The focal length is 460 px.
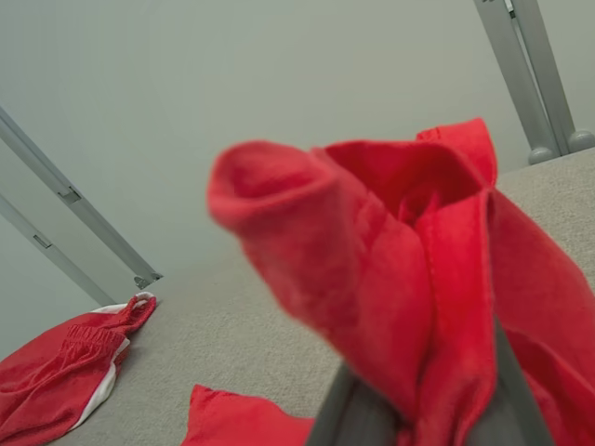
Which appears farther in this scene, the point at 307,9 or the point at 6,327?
the point at 6,327

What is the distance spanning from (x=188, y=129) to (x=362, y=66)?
13.80 inches

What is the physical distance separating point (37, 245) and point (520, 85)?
0.95 meters

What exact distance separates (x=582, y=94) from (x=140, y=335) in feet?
2.05

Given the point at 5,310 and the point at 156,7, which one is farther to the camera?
the point at 5,310

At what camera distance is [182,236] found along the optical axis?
3.461ft

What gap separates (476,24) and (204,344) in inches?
19.92

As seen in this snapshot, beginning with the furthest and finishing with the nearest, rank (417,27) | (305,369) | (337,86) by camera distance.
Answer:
(337,86) → (417,27) → (305,369)

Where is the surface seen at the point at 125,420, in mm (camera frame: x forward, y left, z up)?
(402, 133, -158)

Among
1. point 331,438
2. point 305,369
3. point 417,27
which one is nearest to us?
point 331,438

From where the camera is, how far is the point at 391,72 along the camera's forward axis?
659mm

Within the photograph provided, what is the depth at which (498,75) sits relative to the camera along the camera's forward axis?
0.59 metres

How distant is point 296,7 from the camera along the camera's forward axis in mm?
665

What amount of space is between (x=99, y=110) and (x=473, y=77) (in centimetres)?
67.2

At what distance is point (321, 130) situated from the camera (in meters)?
0.77

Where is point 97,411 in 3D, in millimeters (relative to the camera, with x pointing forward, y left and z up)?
(451, 172, -166)

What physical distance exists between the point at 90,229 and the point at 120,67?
41.3 centimetres

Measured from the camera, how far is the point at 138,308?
0.60 metres

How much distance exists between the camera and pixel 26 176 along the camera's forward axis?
106.4 cm

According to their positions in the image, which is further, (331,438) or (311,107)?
(311,107)

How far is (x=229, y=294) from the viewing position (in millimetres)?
494

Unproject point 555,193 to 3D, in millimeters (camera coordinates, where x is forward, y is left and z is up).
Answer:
(312, -193, 23)

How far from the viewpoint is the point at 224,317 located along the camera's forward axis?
45.3cm
